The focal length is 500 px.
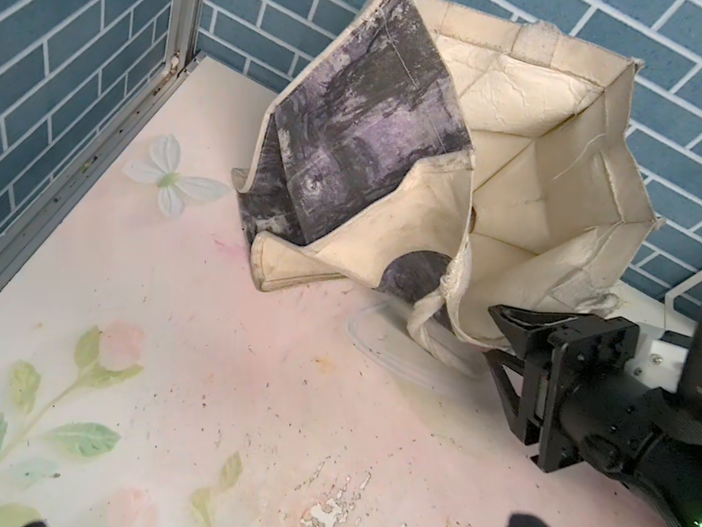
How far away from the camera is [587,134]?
0.53 metres

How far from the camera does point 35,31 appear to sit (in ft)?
1.26

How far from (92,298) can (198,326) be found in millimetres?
99

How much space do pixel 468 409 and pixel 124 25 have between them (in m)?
0.54

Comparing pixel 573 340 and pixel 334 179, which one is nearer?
pixel 573 340

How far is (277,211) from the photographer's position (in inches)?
20.23

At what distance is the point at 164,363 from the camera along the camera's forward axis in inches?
16.65

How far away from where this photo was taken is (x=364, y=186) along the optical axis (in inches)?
17.26

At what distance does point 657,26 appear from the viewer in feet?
1.87

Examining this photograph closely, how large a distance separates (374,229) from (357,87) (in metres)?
0.11

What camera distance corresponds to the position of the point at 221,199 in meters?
0.54

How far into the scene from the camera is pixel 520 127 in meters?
0.57

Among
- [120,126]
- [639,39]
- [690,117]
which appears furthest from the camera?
[690,117]

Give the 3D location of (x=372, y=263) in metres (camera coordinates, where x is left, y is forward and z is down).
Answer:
(-0.015, 0.477, 0.000)

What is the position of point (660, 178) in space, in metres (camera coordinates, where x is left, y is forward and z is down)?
(-0.389, 0.703, -0.105)

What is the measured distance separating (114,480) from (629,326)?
0.38 meters

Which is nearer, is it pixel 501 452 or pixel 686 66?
pixel 501 452

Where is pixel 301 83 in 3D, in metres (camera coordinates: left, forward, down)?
(0.048, 0.435, -0.149)

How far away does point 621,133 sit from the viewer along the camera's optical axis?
50.0 cm

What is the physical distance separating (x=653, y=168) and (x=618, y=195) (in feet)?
0.81

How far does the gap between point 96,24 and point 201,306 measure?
11.40 inches

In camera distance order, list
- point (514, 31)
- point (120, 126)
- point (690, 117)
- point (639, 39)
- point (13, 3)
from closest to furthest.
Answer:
point (13, 3)
point (514, 31)
point (120, 126)
point (639, 39)
point (690, 117)

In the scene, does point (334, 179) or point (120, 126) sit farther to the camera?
point (120, 126)
